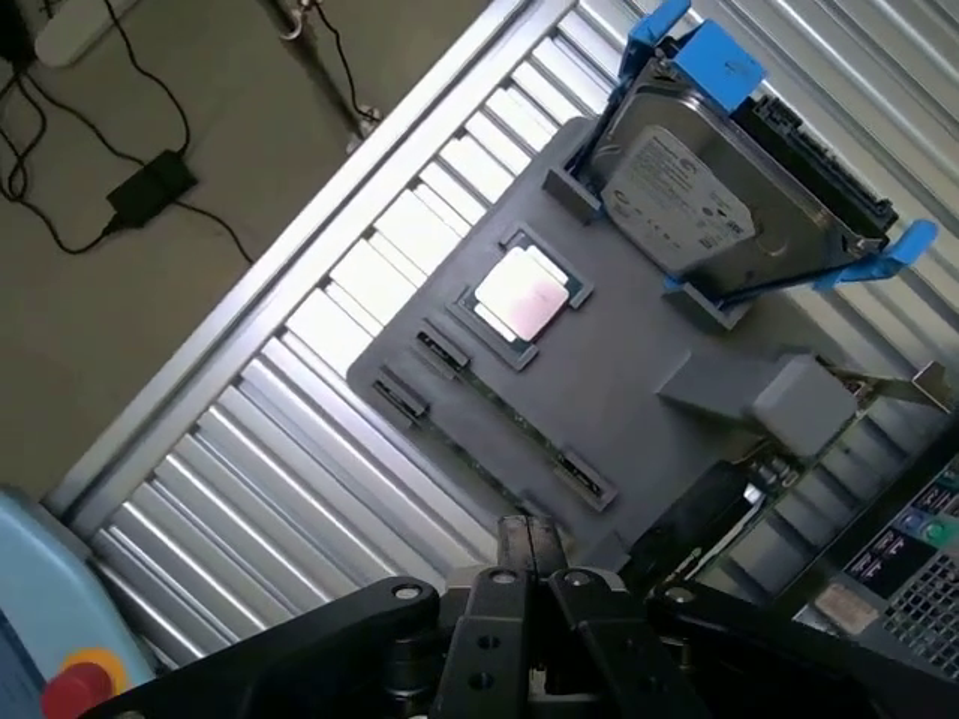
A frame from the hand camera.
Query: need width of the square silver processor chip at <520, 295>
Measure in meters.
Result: 0.043
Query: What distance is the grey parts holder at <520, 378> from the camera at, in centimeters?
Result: 34.3
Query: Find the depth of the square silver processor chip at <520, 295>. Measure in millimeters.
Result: 329
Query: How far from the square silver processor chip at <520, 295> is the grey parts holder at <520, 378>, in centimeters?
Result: 4.8
